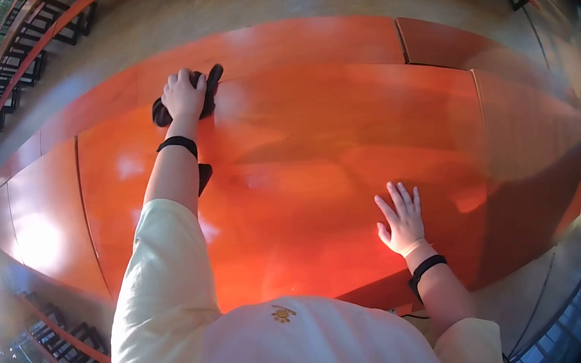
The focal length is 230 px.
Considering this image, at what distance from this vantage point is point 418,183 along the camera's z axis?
1.487 ft

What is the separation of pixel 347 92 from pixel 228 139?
0.909 feet

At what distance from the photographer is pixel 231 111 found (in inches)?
18.71

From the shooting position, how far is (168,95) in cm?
41.1

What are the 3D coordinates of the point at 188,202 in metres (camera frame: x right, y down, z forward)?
(-0.162, 0.034, 0.336)

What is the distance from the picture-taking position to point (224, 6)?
1054 mm

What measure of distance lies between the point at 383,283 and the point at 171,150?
2.055 ft

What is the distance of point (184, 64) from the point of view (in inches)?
31.05

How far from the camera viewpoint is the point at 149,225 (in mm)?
246

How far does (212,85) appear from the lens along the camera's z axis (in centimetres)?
44.8

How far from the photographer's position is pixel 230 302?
501mm

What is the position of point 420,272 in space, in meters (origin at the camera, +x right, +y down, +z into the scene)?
(0.260, 0.176, 0.371)

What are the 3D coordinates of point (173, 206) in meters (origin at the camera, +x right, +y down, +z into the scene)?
(-0.164, 0.035, 0.289)

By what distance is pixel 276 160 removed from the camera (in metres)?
0.460

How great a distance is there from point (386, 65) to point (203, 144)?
1.610 feet

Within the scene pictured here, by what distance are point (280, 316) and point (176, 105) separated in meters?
0.417
